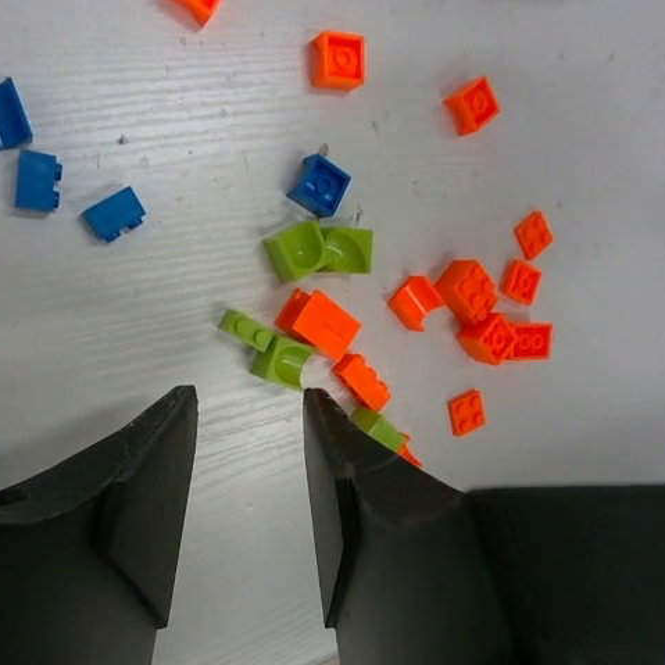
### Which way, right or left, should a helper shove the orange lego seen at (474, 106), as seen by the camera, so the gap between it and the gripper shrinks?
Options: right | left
left

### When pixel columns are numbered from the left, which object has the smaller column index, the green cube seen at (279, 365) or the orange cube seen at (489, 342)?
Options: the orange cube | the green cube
the green cube

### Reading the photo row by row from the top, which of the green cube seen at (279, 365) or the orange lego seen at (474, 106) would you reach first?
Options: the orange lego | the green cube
the orange lego

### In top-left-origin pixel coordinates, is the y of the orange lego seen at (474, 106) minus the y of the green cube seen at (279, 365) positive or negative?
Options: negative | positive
negative

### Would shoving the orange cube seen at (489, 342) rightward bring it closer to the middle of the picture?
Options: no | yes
no

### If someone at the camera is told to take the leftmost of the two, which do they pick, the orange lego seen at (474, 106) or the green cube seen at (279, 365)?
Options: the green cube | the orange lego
the green cube

